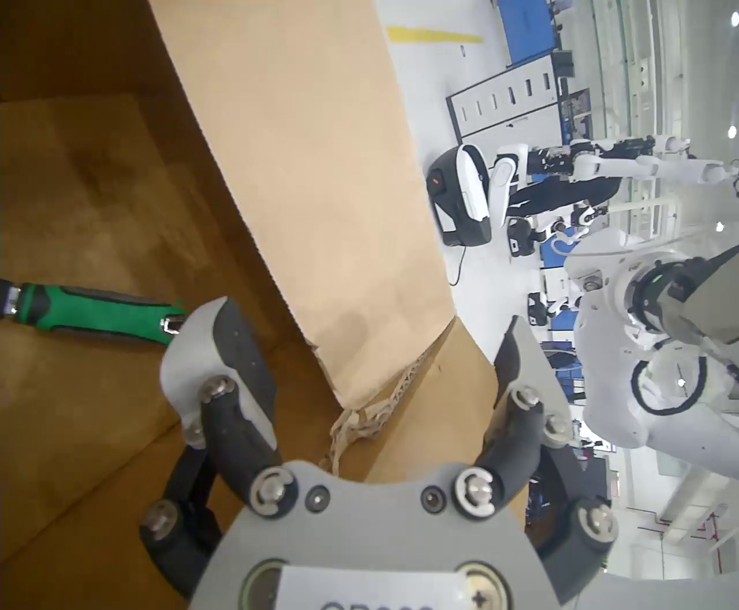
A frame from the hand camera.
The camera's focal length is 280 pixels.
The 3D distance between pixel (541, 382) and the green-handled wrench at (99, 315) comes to 8.6 inches.
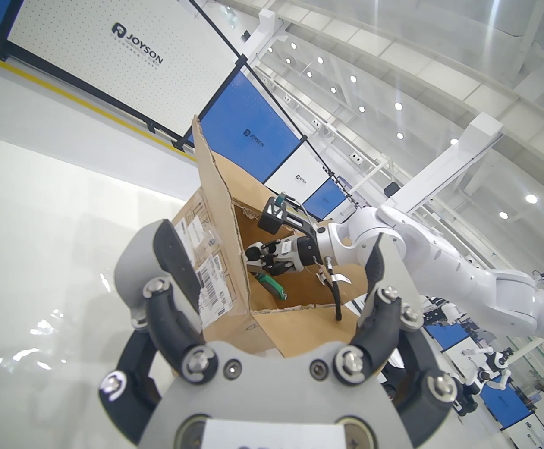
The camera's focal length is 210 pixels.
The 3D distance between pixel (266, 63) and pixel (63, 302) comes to 370.5 inches.
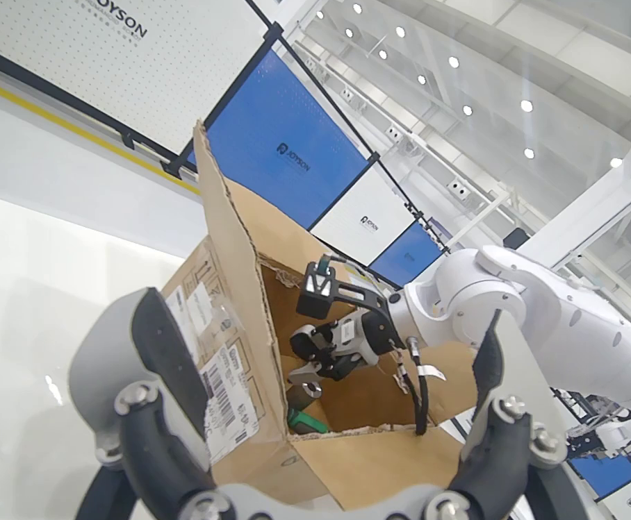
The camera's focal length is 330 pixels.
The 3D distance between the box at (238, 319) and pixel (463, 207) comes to 304.7 inches.
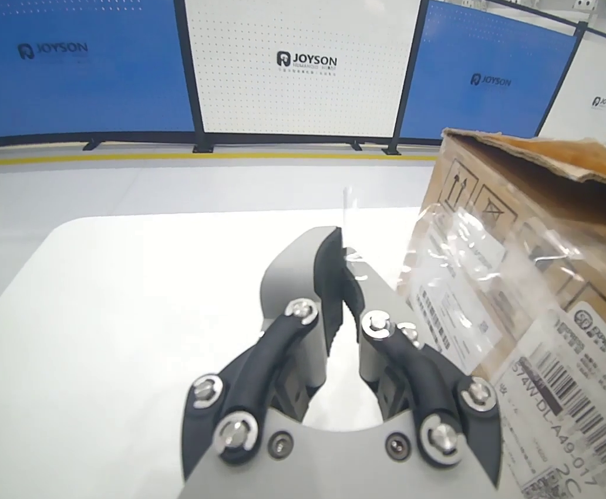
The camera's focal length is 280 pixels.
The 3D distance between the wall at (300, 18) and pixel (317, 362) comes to 85.5 inches.
